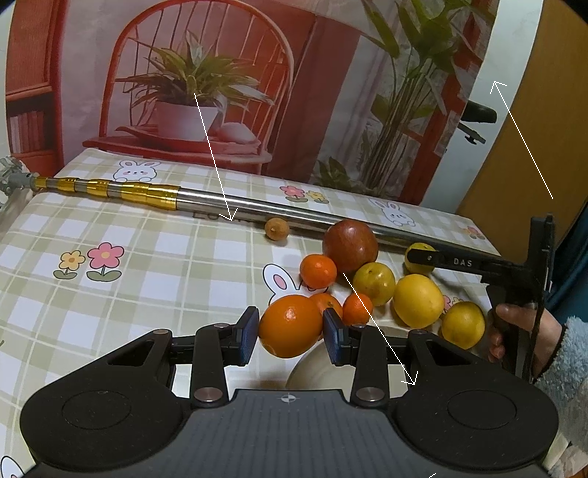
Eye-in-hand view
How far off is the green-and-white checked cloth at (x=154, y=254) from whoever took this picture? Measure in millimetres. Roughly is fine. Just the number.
260

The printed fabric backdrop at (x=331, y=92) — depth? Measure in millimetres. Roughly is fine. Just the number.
541

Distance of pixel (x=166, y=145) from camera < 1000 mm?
Yes.

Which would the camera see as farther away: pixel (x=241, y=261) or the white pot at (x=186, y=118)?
white pot at (x=186, y=118)

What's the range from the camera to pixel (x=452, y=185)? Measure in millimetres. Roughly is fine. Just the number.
1082

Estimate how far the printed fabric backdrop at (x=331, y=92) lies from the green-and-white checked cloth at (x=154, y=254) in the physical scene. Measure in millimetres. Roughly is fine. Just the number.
510

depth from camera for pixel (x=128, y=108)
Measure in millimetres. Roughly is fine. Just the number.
465

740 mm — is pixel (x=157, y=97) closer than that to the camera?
Yes.

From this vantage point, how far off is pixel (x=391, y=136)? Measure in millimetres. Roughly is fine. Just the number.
635

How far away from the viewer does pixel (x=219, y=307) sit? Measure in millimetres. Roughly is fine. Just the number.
236

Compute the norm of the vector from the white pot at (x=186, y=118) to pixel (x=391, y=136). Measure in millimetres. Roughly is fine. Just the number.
503

